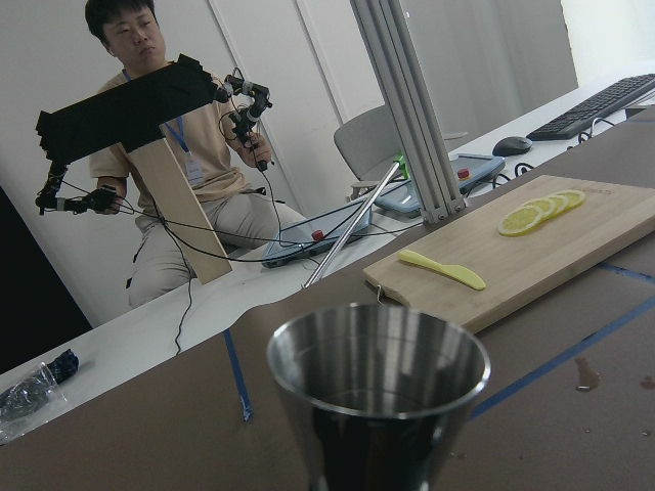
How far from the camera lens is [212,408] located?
21.57 inches

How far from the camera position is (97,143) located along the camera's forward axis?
1.159m

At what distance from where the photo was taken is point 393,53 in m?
0.684

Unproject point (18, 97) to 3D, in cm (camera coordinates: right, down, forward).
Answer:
(-139.5, -68.0, 213.7)

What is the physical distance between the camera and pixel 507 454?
0.343 m

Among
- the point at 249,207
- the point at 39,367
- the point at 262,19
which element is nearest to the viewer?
the point at 39,367

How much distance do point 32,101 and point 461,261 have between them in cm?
227.8

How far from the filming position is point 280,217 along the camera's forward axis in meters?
1.549

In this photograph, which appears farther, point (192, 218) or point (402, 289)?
point (192, 218)

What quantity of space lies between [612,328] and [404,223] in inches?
28.62

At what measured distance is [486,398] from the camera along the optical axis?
0.398 m

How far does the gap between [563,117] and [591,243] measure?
96.6cm

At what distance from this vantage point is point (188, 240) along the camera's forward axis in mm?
1266

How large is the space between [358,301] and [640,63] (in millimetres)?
1589

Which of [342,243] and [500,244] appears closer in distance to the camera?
[500,244]

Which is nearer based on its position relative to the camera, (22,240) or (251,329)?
(251,329)

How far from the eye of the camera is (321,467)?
206mm

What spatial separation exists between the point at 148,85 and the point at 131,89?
0.137ft

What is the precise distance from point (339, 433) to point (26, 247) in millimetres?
2436

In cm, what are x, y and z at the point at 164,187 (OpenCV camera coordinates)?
(-42.2, -15.6, 122.8)

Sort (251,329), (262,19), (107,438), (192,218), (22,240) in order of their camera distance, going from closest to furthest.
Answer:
(107,438), (251,329), (192,218), (22,240), (262,19)

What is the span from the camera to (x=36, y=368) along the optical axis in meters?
0.969

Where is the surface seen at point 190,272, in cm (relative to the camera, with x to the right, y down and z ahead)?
(-41.8, 7.5, 145.0)
